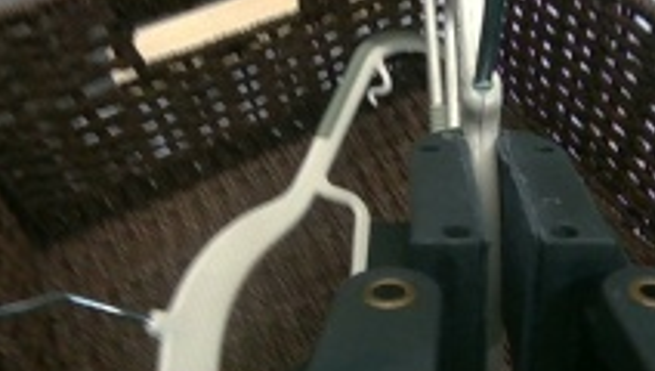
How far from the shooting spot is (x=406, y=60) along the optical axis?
393 mm

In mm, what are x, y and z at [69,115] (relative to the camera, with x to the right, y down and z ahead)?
(-114, -32, 321)

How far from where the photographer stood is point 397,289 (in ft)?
0.24

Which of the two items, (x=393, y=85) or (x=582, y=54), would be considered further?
(x=393, y=85)

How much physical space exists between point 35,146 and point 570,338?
0.968ft

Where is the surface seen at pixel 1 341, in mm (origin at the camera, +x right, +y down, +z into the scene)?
(-109, 52, 249)

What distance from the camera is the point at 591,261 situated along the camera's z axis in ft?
0.24

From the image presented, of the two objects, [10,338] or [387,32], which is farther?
[387,32]

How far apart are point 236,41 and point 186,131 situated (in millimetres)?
54

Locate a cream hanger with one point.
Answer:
[474,146]

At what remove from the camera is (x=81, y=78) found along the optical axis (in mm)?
311

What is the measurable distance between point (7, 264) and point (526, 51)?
249mm

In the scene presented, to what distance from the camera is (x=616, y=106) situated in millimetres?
276

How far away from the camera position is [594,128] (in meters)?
0.30

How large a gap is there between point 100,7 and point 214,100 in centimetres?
7.5

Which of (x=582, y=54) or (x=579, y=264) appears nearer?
(x=579, y=264)

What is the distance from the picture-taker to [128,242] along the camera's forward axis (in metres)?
0.34

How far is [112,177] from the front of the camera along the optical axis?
1.163 feet
